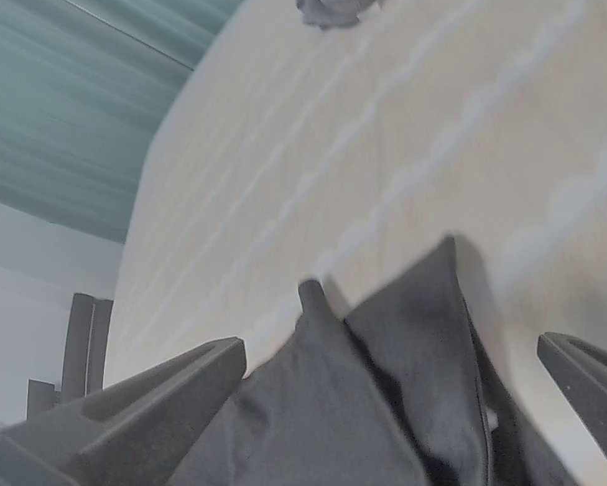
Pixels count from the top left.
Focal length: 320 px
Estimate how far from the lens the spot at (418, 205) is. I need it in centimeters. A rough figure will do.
Approximately 17 cm.
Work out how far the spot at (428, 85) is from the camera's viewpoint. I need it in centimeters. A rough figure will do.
About 18 cm.
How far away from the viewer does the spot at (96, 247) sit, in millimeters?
It's about 2432 mm away.
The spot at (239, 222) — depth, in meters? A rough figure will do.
It's about 0.35 m away.
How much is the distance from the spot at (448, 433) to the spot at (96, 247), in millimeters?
It comes to 2864 mm.
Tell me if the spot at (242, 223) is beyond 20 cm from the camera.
Yep
